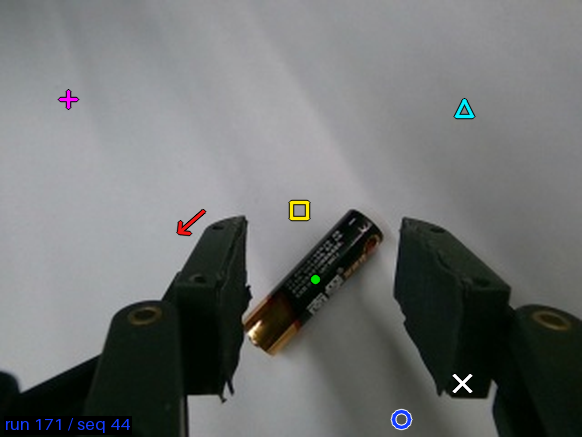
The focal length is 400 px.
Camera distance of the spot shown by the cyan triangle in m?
0.138 m
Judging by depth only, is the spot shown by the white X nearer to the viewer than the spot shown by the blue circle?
yes
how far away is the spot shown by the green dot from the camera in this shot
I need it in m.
0.114 m
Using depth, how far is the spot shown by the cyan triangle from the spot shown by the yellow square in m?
0.068 m
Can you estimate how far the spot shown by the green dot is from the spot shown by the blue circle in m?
0.046 m
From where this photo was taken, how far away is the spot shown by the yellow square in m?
0.138 m
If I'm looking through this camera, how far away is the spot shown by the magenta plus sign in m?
0.176 m
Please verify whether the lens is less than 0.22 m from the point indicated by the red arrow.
yes
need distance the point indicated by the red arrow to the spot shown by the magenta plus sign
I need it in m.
0.090 m
